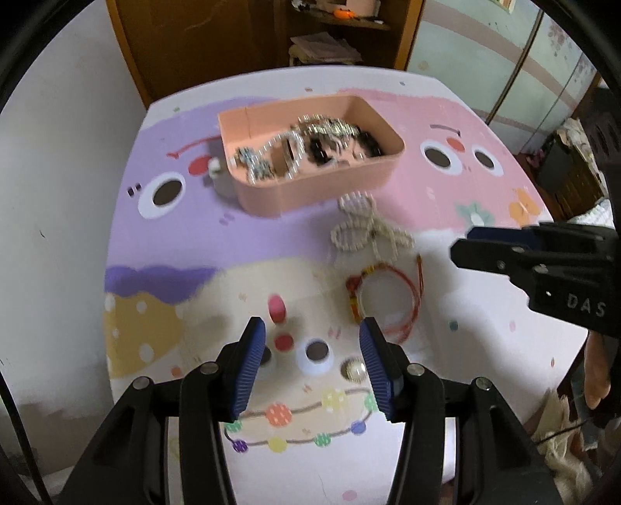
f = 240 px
[request] I want to know how far the point at 269,425 is from the point at 278,204. Answer in inches. Digits only.
[reply] 7.2
[request] Give me the range from the camera to the point at 280,161. Answer in inches. Digits only.
[reply] 9.6
[request] Work out how far the point at 299,174 is from the camera's viewpoint. Answer in inches. Digits only.
[reply] 9.3
